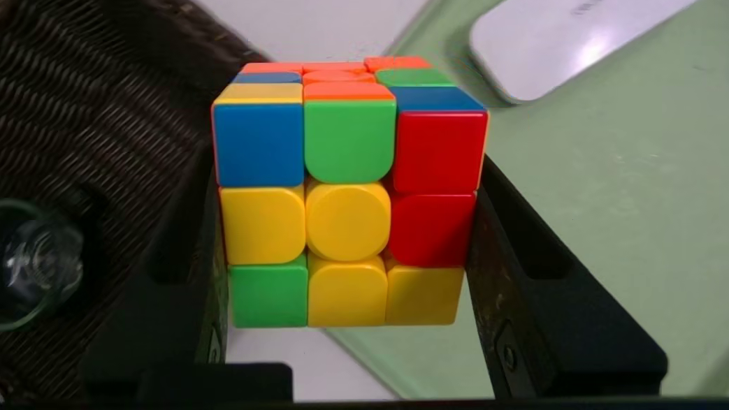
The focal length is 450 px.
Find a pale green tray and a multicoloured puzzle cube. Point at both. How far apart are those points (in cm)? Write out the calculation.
Pale green tray: pixel (622, 154), depth ≈ 27.5 cm
Multicoloured puzzle cube: pixel (349, 138), depth ≈ 10.1 cm
Gap across the image ≈ 18.7 cm
Depth gap = 27.5 - 10.1 = 17.4 cm
Straight-line distance = sqrt(gap across the image^2 + depth gap^2) = sqrt(18.7^2 + 17.4^2) = 25.5 cm
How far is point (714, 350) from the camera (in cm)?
25.4
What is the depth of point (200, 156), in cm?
11.8
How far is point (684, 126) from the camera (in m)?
0.272
